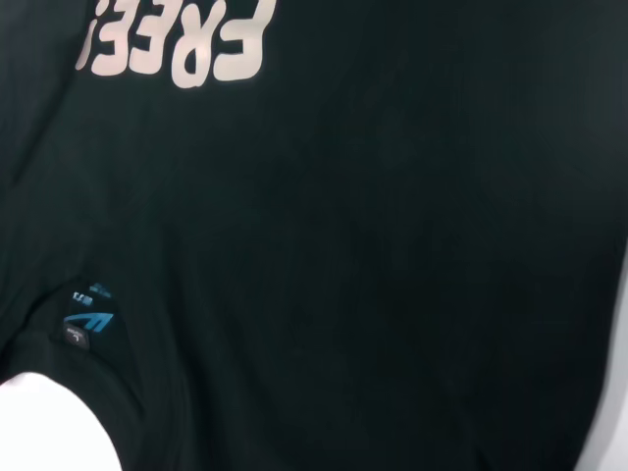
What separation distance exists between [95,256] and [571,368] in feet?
0.873

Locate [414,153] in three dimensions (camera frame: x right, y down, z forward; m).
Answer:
(0.038, -0.034, 0.241)

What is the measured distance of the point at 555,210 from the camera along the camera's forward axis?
0.675 ft

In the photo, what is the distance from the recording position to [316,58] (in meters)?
0.280

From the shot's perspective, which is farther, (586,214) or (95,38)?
(95,38)

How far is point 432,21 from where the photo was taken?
24.7 cm

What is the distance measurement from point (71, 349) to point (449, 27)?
26.5 cm

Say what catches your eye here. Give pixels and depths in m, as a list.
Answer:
- label (86, 316): 0.342 m
- lettering (183, 67): 0.339 m

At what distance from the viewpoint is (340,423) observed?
9.42 inches

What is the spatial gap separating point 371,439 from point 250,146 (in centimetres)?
14.9

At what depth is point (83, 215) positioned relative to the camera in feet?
1.207

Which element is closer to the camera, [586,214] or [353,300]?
[586,214]

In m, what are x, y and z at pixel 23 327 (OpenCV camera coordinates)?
(-0.190, 0.058, 0.385)

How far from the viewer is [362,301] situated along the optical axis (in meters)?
0.243

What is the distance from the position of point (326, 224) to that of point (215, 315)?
0.074 m

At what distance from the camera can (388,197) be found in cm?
24.4

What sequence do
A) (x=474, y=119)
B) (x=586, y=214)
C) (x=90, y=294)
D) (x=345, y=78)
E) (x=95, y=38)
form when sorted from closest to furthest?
1. (x=586, y=214)
2. (x=474, y=119)
3. (x=345, y=78)
4. (x=90, y=294)
5. (x=95, y=38)

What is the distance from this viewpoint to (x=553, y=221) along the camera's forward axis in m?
0.205
